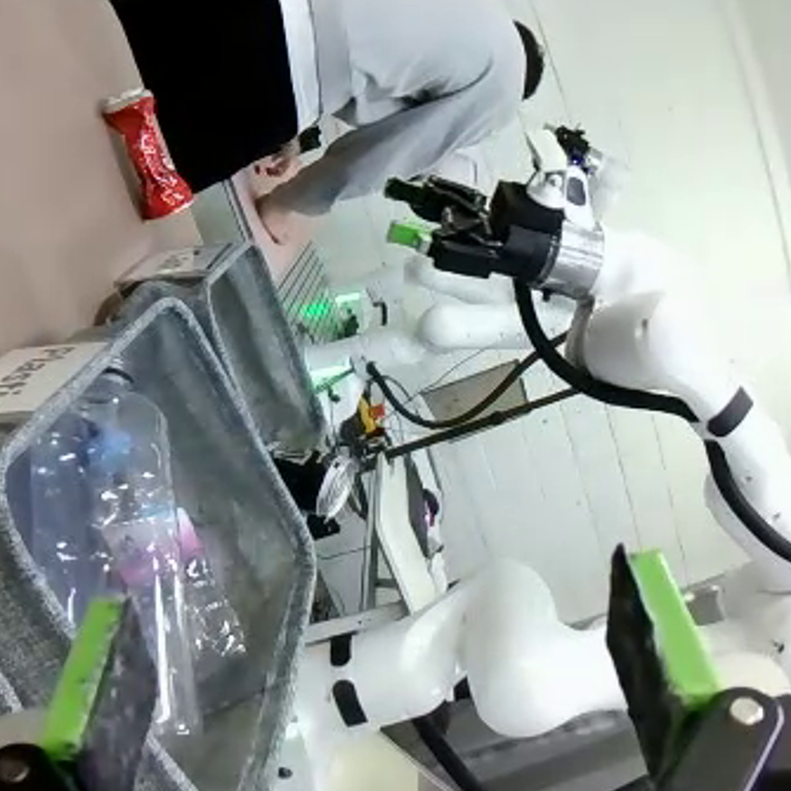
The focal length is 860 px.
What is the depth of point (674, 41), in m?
2.99
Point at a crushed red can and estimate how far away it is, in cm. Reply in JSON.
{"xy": [131, 119], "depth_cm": 77.4}
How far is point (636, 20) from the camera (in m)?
2.98
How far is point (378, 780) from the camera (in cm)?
109.0
